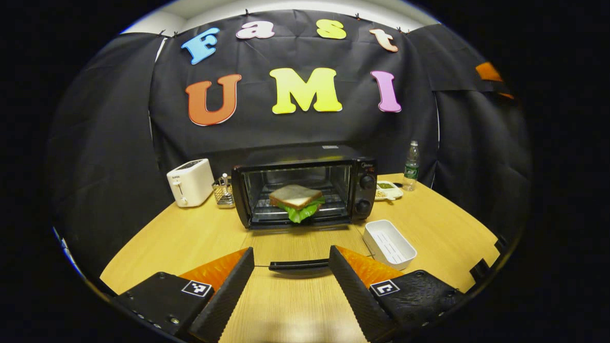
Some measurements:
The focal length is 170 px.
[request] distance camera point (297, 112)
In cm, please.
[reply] Around 69.7 cm
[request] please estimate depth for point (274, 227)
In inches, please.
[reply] Around 14.5 in
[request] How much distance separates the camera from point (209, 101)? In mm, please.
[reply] Around 629 mm
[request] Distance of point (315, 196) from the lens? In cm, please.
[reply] Around 38.2 cm
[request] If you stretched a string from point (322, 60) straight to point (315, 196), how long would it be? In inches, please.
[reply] Around 30.4 in
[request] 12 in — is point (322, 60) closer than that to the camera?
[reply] No
